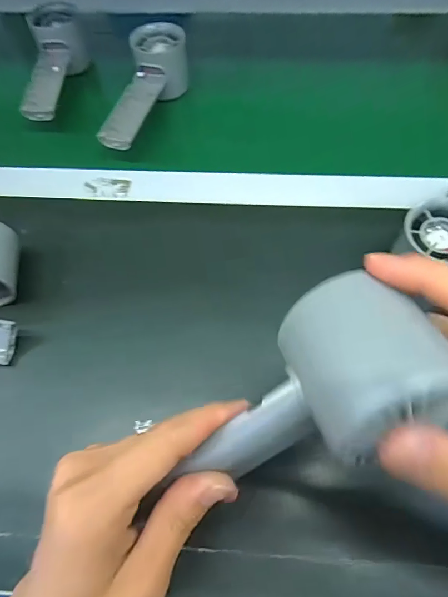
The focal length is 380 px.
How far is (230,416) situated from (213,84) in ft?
2.670

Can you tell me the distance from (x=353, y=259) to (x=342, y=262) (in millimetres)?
11

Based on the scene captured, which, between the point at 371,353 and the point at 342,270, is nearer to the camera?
the point at 371,353

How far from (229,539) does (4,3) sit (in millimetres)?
701

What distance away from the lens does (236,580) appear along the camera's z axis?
23.4 centimetres

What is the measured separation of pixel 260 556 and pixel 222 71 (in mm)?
842

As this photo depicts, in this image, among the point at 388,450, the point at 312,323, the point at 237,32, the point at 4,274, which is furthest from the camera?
the point at 237,32

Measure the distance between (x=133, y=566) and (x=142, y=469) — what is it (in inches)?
1.47

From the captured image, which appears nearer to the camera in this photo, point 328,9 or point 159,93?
point 159,93

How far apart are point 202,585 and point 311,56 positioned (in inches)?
36.18

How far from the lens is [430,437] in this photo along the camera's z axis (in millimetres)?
124

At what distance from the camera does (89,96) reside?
0.494m

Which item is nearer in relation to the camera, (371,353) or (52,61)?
(371,353)

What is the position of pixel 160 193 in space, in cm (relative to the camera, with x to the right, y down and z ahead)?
(-6.1, -10.1, 36.8)

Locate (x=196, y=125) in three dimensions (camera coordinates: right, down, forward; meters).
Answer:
(-0.060, -0.378, 0.839)

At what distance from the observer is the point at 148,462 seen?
14.2 cm

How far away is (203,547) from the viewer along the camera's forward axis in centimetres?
23.5

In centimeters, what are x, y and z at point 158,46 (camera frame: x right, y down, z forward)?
(-6.9, -26.5, 40.4)

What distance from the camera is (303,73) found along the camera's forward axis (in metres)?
0.821

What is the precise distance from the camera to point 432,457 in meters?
0.123

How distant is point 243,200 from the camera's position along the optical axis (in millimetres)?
367

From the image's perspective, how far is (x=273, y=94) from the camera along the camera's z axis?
83.6cm

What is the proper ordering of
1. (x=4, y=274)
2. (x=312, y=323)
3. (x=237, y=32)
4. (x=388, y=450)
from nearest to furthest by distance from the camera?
1. (x=388, y=450)
2. (x=312, y=323)
3. (x=4, y=274)
4. (x=237, y=32)
